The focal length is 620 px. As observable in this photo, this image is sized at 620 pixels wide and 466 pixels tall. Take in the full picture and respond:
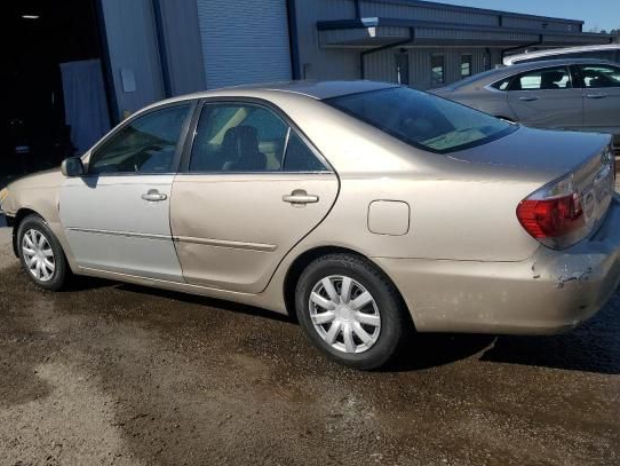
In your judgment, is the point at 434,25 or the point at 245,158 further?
the point at 434,25

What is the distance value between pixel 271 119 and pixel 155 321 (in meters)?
1.79

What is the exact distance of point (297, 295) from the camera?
3.59 metres

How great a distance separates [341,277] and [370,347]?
0.41m

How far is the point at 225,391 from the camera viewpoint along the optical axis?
11.2ft

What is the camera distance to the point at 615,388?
3165 mm

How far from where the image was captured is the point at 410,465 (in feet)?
8.76

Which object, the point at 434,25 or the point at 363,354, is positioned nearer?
the point at 363,354

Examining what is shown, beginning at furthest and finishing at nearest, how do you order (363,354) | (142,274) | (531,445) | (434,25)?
(434,25)
(142,274)
(363,354)
(531,445)

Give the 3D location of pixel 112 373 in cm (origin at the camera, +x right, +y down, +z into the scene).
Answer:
(-120, 86, 373)

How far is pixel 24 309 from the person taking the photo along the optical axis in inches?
195

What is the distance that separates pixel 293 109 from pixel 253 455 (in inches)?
75.7

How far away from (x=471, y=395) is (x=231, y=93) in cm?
234

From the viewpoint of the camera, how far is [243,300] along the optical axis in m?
3.92

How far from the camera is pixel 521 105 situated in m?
9.32

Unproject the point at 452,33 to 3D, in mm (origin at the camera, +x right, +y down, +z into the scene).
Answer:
(4946, -6922, 21770)

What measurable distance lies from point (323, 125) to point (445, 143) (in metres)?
0.68

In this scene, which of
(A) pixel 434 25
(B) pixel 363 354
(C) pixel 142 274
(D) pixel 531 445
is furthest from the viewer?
(A) pixel 434 25

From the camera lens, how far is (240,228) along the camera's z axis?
12.1 ft

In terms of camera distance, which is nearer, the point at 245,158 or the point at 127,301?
the point at 245,158

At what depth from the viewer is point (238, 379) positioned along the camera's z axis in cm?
355

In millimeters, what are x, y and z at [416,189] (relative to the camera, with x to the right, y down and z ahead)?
(527, -214, 3077)

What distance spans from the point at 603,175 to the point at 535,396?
126cm
